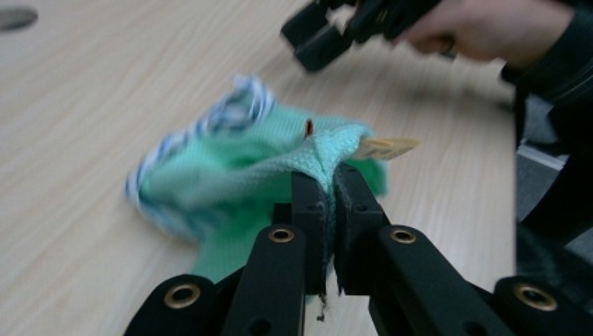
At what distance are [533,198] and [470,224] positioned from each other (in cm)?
111.6

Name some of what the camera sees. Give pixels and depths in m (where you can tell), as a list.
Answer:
- green cloth (238,168)
- fabric (329,158): 0.114 m
- small tan tag (388,147)

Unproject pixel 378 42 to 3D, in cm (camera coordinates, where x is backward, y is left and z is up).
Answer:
(-37.0, -10.0, 15.4)

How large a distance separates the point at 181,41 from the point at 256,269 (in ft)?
1.073

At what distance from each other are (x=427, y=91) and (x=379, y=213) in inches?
11.52

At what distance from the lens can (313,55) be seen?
22.7 cm

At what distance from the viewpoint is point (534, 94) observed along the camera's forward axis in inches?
11.06

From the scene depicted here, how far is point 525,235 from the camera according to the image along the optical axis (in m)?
0.343

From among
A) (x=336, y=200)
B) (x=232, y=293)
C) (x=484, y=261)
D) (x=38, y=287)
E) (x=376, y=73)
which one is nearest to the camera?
(x=232, y=293)

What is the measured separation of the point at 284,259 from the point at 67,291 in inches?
7.12

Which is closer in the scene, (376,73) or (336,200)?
(336,200)

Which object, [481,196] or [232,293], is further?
[481,196]

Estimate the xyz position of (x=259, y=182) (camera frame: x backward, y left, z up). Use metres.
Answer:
(-0.142, 0.017, -0.007)

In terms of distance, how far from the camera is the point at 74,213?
0.668 ft

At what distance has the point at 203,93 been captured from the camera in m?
0.284

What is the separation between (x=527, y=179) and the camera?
1.138m

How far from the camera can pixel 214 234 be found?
18.3 cm

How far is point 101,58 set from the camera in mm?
294
